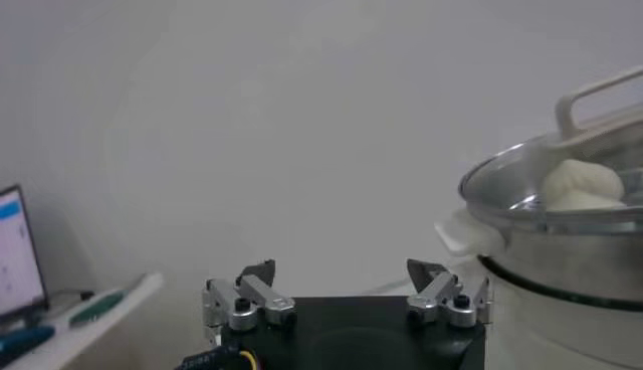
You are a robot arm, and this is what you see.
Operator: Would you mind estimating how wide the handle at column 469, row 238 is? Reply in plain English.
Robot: Roughly 4.2 centimeters.
